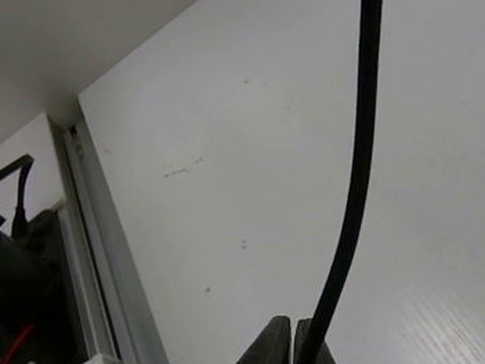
Input: How far ahead along the tool axis is the spot at (116, 306) from the TCP? (Unit: cm) Roughly is fine. Use a full sentence.
Output: The along-axis distance from the fingertips to the spot at (116, 306) works out to 16 cm.
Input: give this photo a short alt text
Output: black cord above a scuffed white surface
Input: Please report the left/right offset of the spot at (116, 306) from the gripper. (Unit: cm) Roughly is fine. Use a full sentence.
Output: Compared with the fingertips, the spot at (116, 306) sits off to the side by 15 cm left.
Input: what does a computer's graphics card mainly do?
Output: it renders the images and video that get shown on the screen.
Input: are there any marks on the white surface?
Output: yes, it has a few small dark specks and scuffs.
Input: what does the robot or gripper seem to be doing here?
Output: it looks like it's handling or moving near a black cable over a white surface, though it's hard to be sure.
